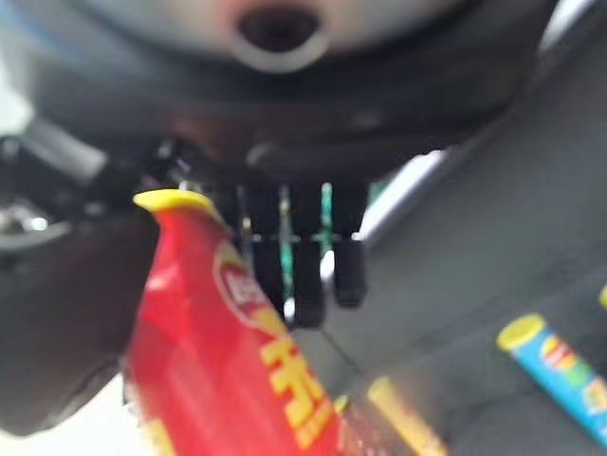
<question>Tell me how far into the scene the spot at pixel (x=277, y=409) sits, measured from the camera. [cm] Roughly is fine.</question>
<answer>7cm</answer>
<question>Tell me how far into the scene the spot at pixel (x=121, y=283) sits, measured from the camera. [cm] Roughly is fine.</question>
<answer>6cm</answer>
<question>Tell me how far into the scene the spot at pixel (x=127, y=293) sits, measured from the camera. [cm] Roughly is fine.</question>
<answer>6cm</answer>
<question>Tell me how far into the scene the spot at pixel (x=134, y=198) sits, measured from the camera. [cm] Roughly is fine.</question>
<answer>6cm</answer>
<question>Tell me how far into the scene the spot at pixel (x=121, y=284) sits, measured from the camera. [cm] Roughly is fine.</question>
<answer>6cm</answer>
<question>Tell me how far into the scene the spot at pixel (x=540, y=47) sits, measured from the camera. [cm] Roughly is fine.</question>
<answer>5cm</answer>
